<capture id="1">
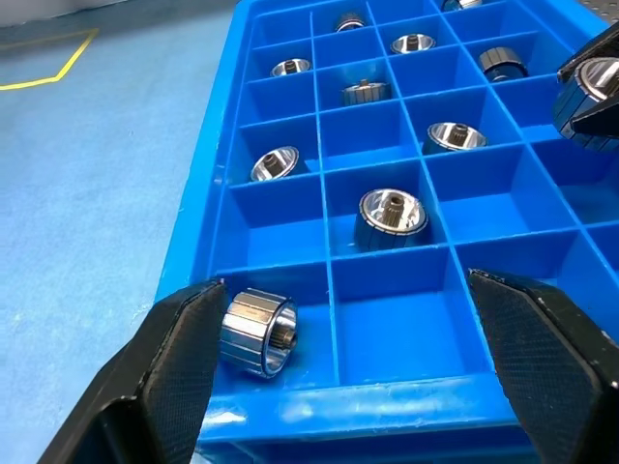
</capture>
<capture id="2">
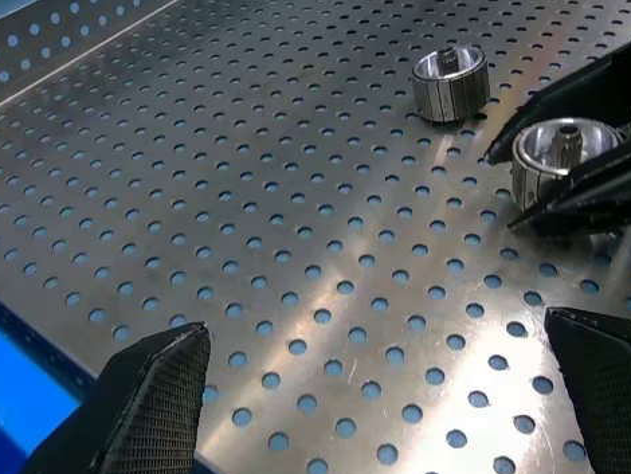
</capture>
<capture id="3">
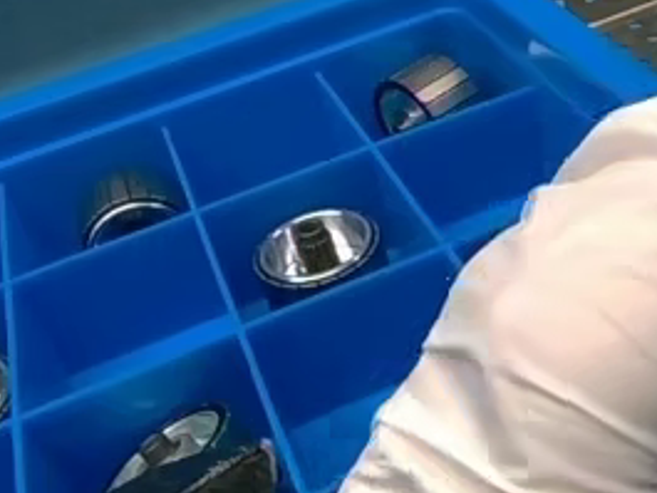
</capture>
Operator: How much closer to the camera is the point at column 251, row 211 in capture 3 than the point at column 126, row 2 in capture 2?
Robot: 0.103 m
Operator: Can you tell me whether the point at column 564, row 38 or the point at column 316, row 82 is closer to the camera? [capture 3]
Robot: the point at column 564, row 38
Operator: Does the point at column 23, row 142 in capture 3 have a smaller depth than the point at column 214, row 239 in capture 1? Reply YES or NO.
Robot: NO
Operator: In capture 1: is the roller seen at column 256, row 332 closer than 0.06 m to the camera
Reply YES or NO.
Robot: NO
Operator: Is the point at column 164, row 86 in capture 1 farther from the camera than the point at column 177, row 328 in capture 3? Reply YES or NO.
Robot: YES
